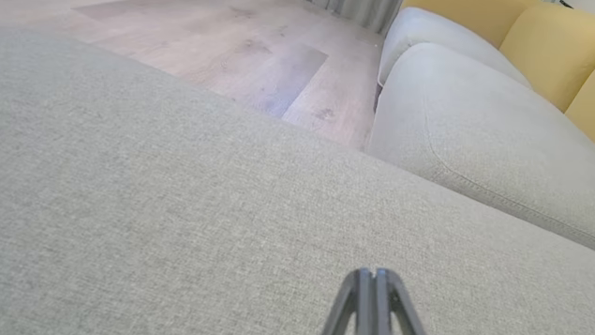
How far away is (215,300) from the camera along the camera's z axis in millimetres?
193

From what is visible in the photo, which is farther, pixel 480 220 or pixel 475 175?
pixel 475 175

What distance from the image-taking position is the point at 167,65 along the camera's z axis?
4.877 ft

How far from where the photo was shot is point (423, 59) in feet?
4.181

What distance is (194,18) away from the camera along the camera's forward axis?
201.7 cm

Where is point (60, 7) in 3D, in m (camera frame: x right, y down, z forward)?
(-0.698, -0.465, 1.562)

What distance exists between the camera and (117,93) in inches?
13.73

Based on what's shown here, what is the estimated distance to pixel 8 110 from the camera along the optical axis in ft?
0.922

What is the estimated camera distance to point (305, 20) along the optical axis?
9.400 feet

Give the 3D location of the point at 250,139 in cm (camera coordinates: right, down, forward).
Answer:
(-3.3, -1.9, 35.2)

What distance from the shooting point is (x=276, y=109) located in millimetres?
1490

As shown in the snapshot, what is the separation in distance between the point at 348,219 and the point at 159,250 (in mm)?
118

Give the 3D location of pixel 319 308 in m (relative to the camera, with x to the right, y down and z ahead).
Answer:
(0.010, 0.064, 0.205)

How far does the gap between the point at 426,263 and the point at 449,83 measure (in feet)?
2.583

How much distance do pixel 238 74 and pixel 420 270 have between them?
1444 mm

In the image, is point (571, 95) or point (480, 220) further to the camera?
point (571, 95)

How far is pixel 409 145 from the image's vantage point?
0.714 meters

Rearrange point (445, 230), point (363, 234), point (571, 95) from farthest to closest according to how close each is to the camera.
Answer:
point (571, 95), point (445, 230), point (363, 234)

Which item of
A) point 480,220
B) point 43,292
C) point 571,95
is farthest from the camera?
point 571,95

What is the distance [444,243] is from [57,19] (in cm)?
148.2

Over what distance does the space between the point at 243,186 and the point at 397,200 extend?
0.120 metres

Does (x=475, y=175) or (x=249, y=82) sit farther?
(x=249, y=82)

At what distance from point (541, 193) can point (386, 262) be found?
0.452m
